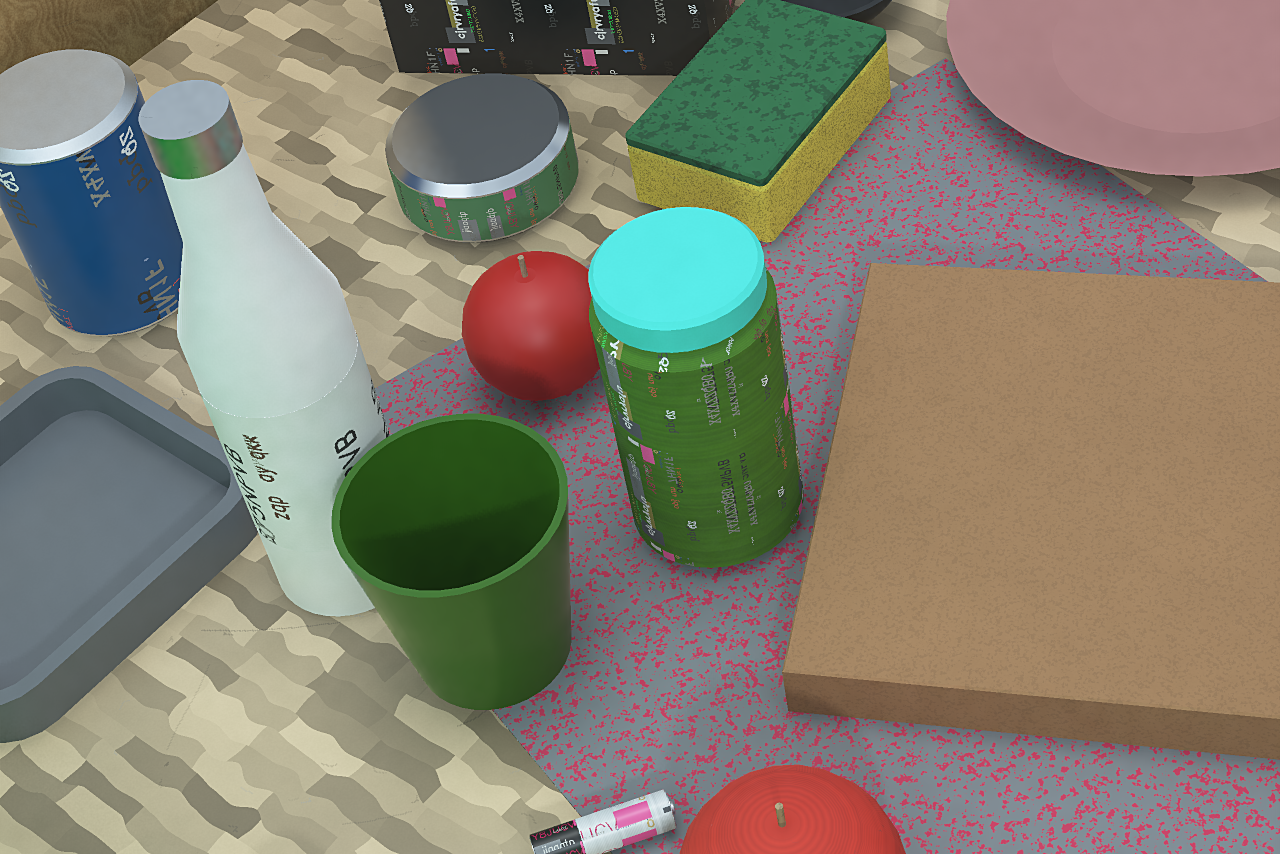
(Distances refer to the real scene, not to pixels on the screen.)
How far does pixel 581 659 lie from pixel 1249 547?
24.8 cm

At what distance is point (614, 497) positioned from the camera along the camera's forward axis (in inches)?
35.42

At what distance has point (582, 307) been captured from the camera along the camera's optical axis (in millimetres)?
907

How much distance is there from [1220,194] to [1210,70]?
79 mm

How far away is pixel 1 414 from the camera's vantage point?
3.119 feet

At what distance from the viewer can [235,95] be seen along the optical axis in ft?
3.662

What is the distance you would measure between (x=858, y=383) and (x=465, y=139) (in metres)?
0.235

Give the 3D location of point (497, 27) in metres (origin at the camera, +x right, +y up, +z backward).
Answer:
(-0.068, 0.191, -1.075)

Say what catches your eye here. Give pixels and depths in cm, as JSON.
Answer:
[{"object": "bottle", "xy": [265, 345], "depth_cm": 77.3}, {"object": "can", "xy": [482, 158], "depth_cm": 100.1}]

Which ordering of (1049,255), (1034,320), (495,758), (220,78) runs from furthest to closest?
(220,78), (1049,255), (1034,320), (495,758)

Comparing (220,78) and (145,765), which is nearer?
(145,765)

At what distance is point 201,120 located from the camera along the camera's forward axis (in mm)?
725

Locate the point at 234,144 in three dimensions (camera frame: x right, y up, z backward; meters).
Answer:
(-0.133, 0.092, -0.735)

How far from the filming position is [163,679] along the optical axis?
871mm

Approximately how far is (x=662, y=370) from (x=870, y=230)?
0.759ft

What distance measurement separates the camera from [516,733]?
0.828 meters

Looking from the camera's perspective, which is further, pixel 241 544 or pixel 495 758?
pixel 241 544

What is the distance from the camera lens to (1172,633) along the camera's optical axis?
0.786m
